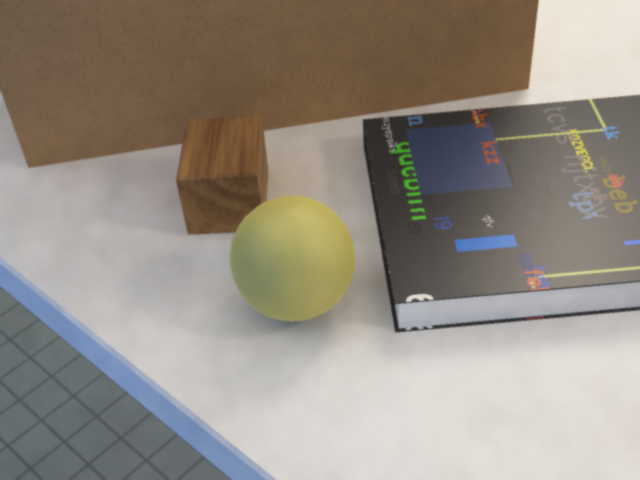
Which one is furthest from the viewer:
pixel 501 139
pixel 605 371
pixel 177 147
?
pixel 177 147

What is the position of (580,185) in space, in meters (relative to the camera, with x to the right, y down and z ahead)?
(0.129, -0.027, 0.443)

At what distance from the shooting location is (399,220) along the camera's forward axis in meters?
0.433

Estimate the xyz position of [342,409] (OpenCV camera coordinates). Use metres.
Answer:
(0.009, 0.072, 0.378)

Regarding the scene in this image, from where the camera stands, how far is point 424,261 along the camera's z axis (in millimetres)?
411

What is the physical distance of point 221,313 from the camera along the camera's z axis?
0.422 meters

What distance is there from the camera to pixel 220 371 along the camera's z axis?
397mm

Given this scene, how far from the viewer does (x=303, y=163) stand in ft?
1.649

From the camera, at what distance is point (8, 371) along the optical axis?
1.408 metres

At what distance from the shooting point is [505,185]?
0.447 metres

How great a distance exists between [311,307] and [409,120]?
5.92 inches

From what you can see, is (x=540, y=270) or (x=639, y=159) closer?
(x=540, y=270)

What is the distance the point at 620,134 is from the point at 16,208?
1.073ft

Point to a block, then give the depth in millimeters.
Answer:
[221, 173], 438 millimeters

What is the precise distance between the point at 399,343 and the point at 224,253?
106 millimetres

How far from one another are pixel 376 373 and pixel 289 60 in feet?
0.644

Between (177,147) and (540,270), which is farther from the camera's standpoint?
(177,147)

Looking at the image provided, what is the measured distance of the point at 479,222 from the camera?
428 millimetres
